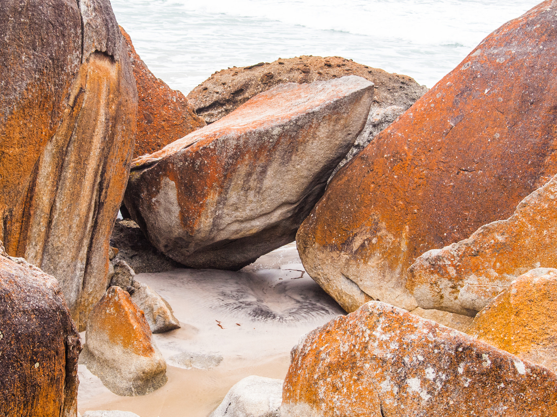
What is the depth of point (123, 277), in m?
3.539
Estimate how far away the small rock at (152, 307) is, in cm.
335.4
